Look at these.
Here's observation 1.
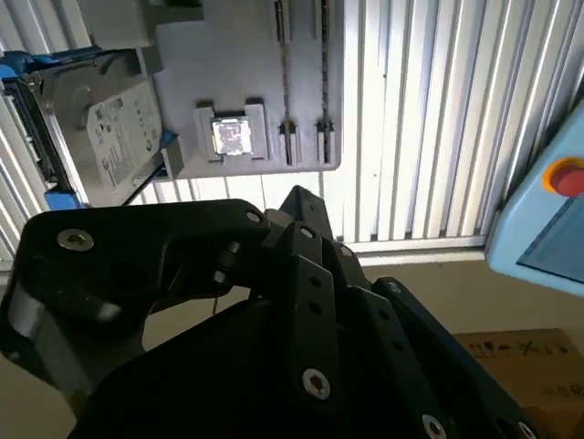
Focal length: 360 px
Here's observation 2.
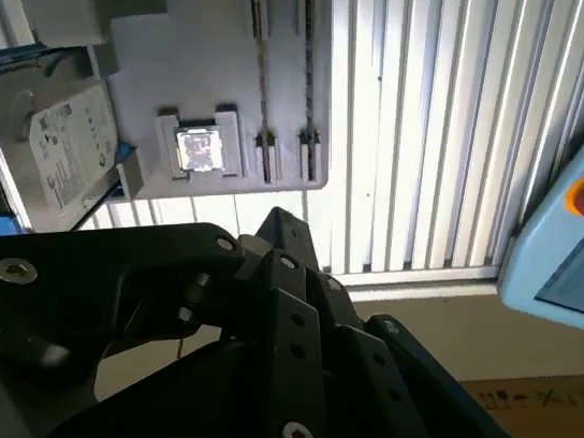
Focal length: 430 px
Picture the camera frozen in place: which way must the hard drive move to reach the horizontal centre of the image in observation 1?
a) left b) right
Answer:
b
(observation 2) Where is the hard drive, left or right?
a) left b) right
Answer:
a
